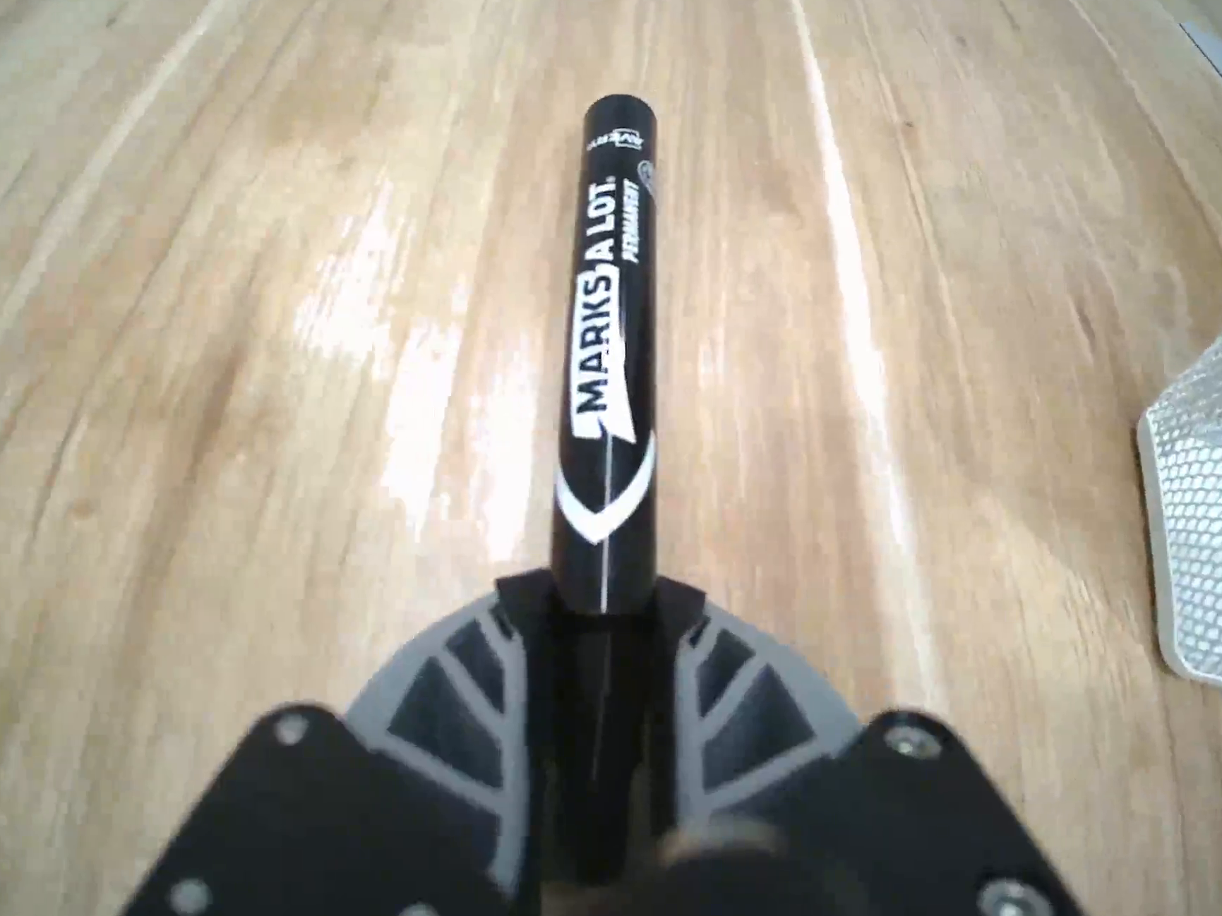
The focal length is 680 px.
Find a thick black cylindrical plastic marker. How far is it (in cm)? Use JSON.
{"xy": [606, 557], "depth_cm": 11.3}
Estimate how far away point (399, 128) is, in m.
0.178
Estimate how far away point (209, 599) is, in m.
0.111
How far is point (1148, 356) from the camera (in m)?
0.177
